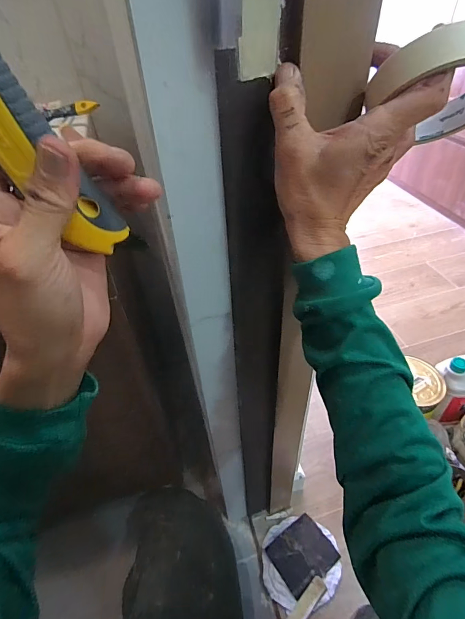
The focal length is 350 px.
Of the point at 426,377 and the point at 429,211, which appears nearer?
the point at 426,377

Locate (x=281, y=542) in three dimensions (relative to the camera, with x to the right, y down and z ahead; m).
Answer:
(0.117, 0.551, 0.817)

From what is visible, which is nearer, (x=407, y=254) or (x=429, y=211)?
(x=407, y=254)

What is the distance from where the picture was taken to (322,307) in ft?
0.90

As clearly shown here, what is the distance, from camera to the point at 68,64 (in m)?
0.67

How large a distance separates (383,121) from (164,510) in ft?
2.54

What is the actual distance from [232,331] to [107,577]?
82.7 cm

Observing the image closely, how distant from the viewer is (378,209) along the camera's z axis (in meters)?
1.93

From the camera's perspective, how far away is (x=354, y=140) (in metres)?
0.23

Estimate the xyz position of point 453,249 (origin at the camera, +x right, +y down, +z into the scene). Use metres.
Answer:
(1.058, -0.286, 1.652)

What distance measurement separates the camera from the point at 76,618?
791mm

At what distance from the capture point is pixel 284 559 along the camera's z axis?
799 mm

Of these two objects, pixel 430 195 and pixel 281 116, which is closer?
pixel 281 116

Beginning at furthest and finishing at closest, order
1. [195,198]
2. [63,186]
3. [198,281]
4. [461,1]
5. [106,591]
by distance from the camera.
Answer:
[461,1], [106,591], [198,281], [195,198], [63,186]

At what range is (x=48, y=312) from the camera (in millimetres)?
177

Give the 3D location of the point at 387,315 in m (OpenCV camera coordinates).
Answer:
(0.626, 0.024, 1.396)

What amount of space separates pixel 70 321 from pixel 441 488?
29.6 centimetres

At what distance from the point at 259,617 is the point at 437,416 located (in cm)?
66.3

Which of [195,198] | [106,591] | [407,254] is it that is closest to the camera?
[195,198]

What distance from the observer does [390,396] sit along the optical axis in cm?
27.5

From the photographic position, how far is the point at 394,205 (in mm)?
1970

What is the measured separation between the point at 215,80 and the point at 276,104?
0.06m

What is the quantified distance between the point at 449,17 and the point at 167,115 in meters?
2.74
